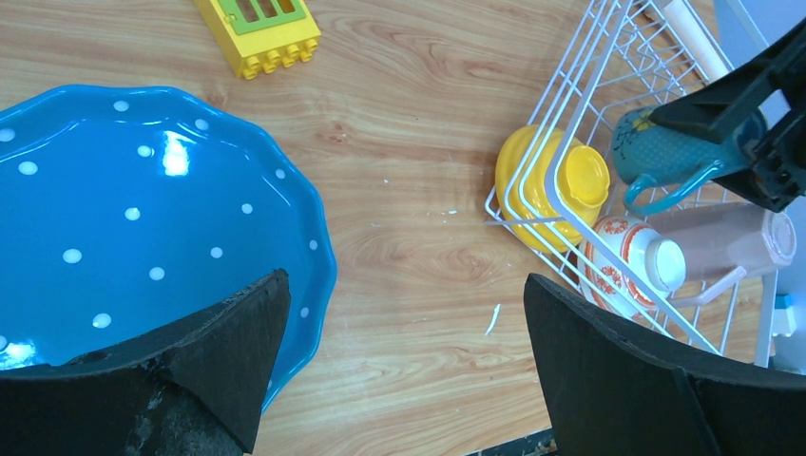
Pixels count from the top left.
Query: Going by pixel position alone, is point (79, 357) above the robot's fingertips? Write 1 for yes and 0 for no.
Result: 0
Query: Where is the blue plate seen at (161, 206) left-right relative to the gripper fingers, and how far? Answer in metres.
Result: left by 0.139 metres
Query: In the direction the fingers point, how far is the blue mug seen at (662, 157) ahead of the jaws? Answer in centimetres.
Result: 19.7 centimetres
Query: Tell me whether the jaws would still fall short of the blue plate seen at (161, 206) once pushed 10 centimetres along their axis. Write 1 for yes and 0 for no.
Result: 0
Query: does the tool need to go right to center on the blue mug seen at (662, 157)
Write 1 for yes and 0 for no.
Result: 1
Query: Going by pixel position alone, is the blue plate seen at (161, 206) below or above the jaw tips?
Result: above
